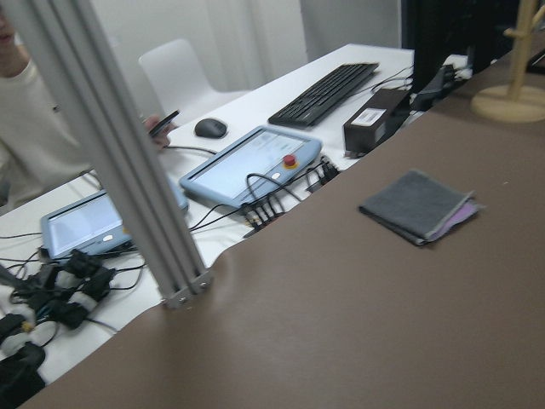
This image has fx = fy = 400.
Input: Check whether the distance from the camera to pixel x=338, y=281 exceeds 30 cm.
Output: yep
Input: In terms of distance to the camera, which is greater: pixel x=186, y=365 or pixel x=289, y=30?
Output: pixel x=289, y=30
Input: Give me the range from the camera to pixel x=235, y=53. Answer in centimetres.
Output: 250.0 cm
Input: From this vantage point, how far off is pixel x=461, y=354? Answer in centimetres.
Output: 40.0 cm
